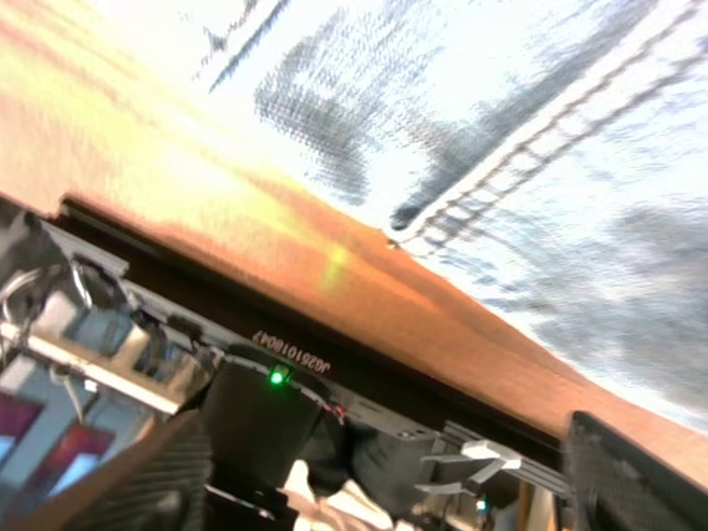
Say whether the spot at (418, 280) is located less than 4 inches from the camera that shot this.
nope

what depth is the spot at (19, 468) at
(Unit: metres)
I'd estimate 2.001 metres.

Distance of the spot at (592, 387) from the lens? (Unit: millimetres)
Roughly 196 millimetres.

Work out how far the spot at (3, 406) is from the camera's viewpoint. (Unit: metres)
The depth is 1.970 metres.

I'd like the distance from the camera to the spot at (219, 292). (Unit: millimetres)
273 millimetres from the camera.

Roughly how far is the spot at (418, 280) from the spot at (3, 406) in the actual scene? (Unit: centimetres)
Close to 233.1 centimetres.

